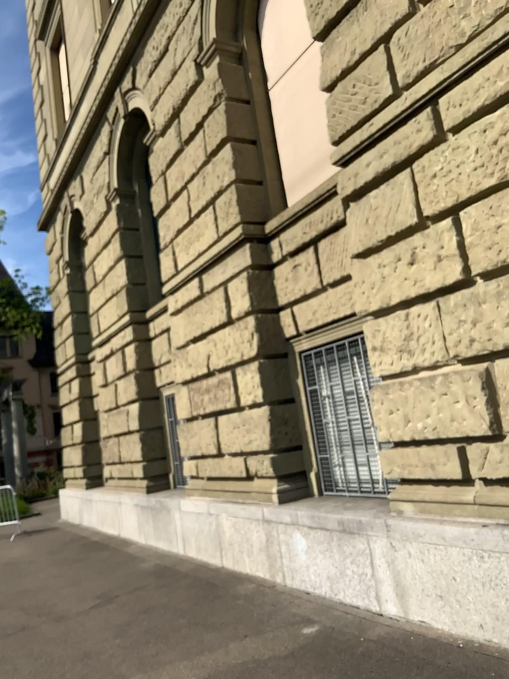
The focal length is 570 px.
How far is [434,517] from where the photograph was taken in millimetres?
3984

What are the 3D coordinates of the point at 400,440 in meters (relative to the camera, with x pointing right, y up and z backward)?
(1.10, -0.81, -4.27)

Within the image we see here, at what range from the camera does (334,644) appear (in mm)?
3932

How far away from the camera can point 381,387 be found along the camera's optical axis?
449 cm

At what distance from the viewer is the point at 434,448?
400cm

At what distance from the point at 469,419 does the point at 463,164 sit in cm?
166

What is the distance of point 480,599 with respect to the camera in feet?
11.4

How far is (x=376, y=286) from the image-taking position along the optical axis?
14.7ft

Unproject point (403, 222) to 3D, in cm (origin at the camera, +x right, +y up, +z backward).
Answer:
(111, 81, -423)

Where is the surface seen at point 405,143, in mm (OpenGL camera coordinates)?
(1123, 1392, -4219)

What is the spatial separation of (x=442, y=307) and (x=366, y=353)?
864 millimetres

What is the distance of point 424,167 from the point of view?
4047 millimetres

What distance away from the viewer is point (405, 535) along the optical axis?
4160mm

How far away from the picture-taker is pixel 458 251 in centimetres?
380
